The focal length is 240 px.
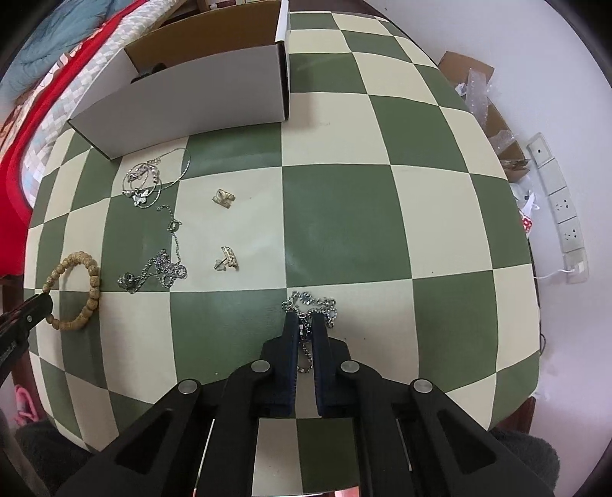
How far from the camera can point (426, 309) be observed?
0.13 meters

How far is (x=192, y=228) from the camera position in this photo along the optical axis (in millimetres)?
135

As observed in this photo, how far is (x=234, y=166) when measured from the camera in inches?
5.65

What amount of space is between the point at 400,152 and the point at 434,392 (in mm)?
151

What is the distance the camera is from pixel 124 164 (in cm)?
14.8

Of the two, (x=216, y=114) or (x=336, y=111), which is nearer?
(x=216, y=114)

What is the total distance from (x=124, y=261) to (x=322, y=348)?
14.6cm

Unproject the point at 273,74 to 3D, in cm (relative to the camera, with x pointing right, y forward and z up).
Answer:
(-1.8, 10.6, 10.9)

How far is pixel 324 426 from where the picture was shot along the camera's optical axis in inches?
4.42

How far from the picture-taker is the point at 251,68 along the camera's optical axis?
9.9 cm

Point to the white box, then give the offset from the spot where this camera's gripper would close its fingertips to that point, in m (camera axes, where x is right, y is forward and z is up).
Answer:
[191, 91], offset (-0.072, -0.021, 0.143)

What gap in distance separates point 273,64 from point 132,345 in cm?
19.6

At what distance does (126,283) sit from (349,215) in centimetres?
15.5

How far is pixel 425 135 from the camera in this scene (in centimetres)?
15.1

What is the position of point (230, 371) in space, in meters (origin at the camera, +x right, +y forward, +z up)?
(-0.042, 0.119, -0.063)

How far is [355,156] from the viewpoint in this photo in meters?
0.14

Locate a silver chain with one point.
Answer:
[311, 306]

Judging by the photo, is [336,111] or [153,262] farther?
[336,111]
